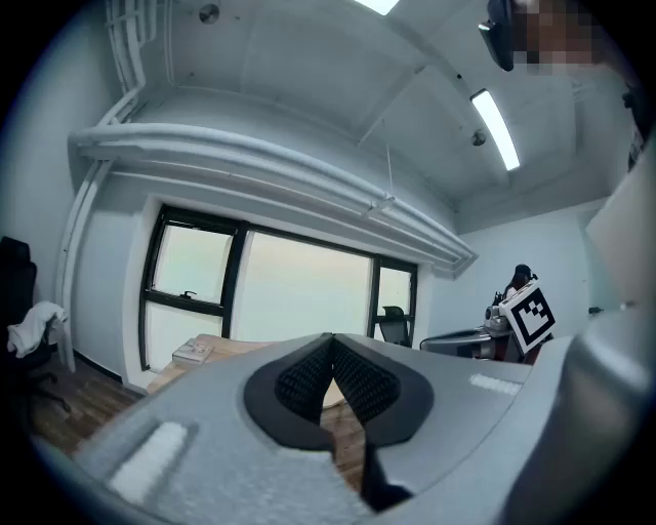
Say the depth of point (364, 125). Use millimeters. Maybe 1578 millimeters.
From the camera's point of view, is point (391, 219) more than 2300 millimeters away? no
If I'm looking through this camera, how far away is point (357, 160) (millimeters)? Close to 1683 millimeters.
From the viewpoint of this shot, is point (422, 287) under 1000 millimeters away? no
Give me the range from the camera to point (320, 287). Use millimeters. The depth is 1765 millimeters.
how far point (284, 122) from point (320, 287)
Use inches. About 75.2 inches apart.
